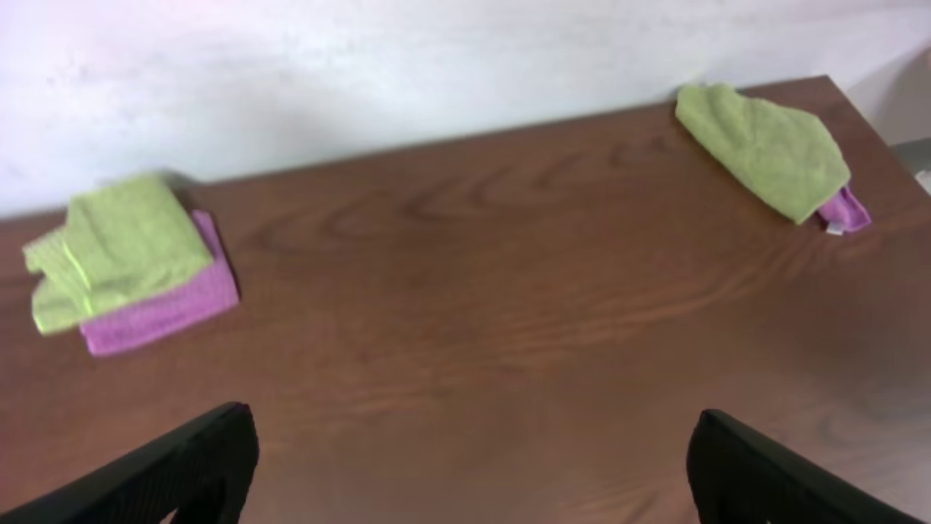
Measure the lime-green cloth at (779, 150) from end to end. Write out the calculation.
True size ≈ 26.3 cm
Edge pixels: (711, 86), (829, 197)
Size in pixels = √((829 − 711)² + (197 − 86)²) = 162 px
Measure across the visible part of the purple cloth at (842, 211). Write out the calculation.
True size ≈ 6.1 cm
Edge pixels: (832, 198), (856, 230)
Size in pixels = √((856 − 832)² + (230 − 198)²) = 40 px
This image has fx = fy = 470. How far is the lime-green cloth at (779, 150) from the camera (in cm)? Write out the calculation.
Depth = focal length × true size / size in pixels = 470 × 26.3 / 162 = 76.3 cm
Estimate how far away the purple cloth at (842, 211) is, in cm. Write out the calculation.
Depth = focal length × true size / size in pixels = 470 × 6.1 / 40 = 71.7 cm
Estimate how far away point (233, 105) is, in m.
0.58
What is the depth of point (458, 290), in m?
0.61
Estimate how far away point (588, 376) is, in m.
0.58
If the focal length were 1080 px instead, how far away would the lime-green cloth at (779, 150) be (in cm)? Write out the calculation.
Depth = focal length × true size / size in pixels = 1080 × 26.3 / 162 = 175.3 cm
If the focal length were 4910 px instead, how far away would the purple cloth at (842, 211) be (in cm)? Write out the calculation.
Depth = focal length × true size / size in pixels = 4910 × 6.1 / 40 = 748.8 cm
